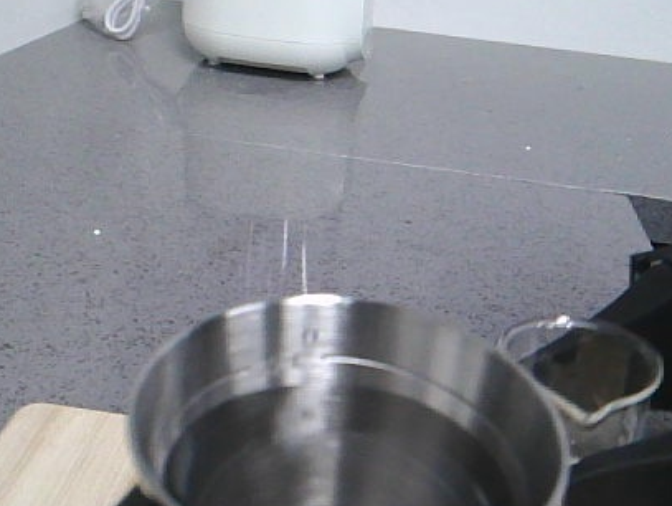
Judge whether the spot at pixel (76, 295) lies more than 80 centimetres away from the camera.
no
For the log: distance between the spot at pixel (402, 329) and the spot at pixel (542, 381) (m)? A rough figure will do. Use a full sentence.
Taking depth into account, the spot at pixel (402, 329) and the spot at pixel (542, 381) are 0.18 metres apart.
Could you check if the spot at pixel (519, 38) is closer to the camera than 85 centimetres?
no
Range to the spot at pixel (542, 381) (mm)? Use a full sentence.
Seen from the camera, the spot at pixel (542, 381) lies at a depth of 275 millimetres.
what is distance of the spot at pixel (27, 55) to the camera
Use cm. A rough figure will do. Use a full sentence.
The distance between the lens and the spot at pixel (27, 55) is 87 centimetres.
